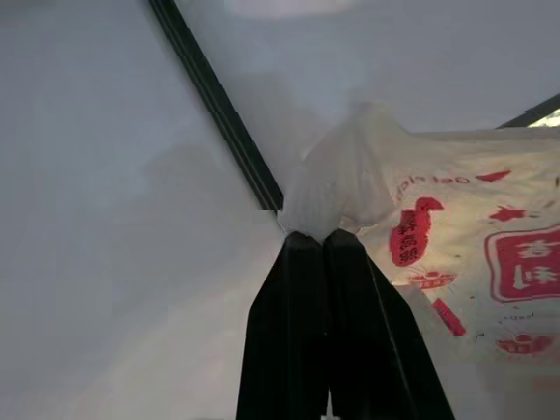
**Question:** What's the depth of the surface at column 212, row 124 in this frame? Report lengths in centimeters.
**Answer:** I'd say 75.7 centimeters.

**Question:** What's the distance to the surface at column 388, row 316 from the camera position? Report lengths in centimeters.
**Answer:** Somewhere near 6.8 centimeters.

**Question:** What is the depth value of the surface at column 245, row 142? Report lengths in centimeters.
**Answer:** The surface at column 245, row 142 sits about 77.9 centimeters away.

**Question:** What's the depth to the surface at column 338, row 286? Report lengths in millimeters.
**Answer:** That's 71 millimeters.

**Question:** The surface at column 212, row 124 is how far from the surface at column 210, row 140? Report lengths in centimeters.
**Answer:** ~3.7 centimeters

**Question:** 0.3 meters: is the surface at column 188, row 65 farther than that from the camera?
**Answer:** Yes.

